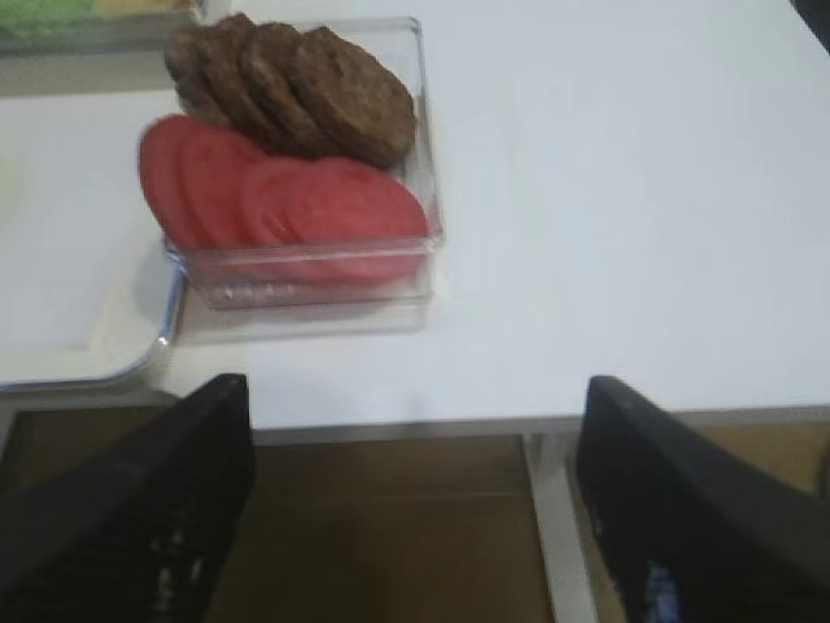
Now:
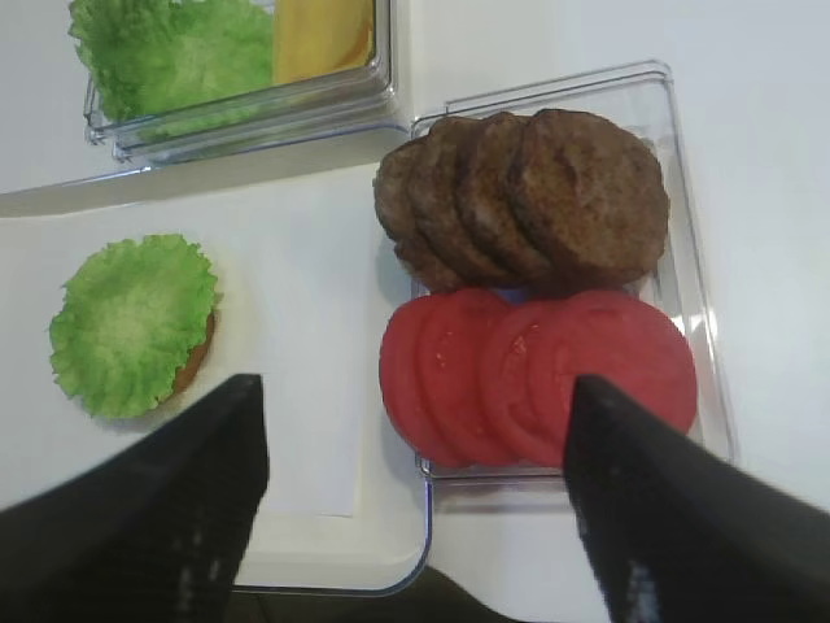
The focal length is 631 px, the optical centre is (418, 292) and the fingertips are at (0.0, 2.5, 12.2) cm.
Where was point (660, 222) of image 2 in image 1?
[408, 128]
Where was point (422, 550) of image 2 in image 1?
[155, 338]
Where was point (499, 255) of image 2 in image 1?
[270, 106]
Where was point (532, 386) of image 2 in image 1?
[285, 203]
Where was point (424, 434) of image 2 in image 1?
[176, 210]
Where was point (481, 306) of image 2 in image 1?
[247, 147]
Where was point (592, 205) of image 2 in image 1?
[353, 94]
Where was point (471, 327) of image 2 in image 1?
[235, 156]
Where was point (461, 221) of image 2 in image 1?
[240, 72]
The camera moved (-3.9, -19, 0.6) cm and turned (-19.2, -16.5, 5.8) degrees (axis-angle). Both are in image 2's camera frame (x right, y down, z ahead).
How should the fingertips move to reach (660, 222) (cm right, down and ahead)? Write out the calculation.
Match in image 1: (408, 128)
Lens distortion: small
Without the rotation = (408, 128) rotated by (19.2, 16.5, -5.8) degrees = (577, -151)
Disparity in y = -151 - 222 = -373 px
Pixels from centre = -151 - 292 = -443 px
Depth = (focal length * move down - pixels from centre * move ahead) / disparity = (631 * (-19) - (-443) * 0.6) / (-373) = (-11989 - (-265.8)) / (-373) = -11723.2 / (-373) = 31.4 cm
Right of the camera = (x - centre x) * depth / focal length = (660 - 418) * 31.4 / 631 = 12.0 cm
Down from the camera = (y - centre y) * depth / focal length = (222 - 292) * 31.4 / 631 = -3.5 cm
From the fingertips = (right, down, depth) - fingertips = (12.0, -3.5, 31.4) - (0.0, 2.5, 12.2) = (12.0, -6.0, 19.2) cm
Is that point where the fingertips would close? no
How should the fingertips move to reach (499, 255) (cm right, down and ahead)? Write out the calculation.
Match in image 1: (270, 106)
Lens distortion: small
Without the rotation = (270, 106) rotated by (19.2, 16.5, -5.8) degrees = (414, -140)
Disparity in y = -140 - 255 = -395 px
Pixels from centre = -140 - 292 = -432 px
Depth = (focal length * move down - pixels from centre * move ahead) / disparity = (631 * (-19) - (-432) * 0.6) / (-395) = (-11989 - (-259.2)) / (-395) = -11729.8 / (-395) = 29.7 cm
Right of the camera = (x - centre x) * depth / focal length = (499 - 418) * 29.7 / 631 = 3.8 cm
Down from the camera = (y - centre y) * depth / focal length = (255 - 292) * 29.7 / 631 = -1.7 cm
From the fingertips = (right, down, depth) - fingertips = (3.8, -1.7, 29.7) - (0.0, 2.5, 12.2) = (3.8, -4.2, 17.5) cm
Is that point where the fingertips would close? no
